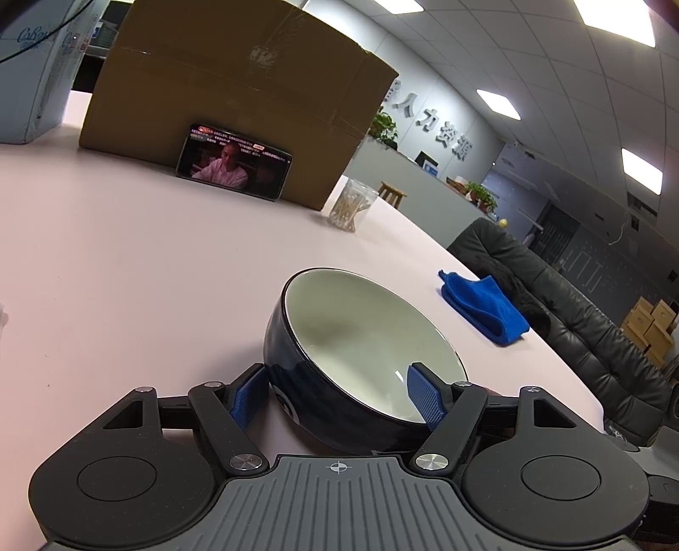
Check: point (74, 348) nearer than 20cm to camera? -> yes
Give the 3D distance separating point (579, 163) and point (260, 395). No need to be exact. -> 550cm
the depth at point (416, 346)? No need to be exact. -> 19cm
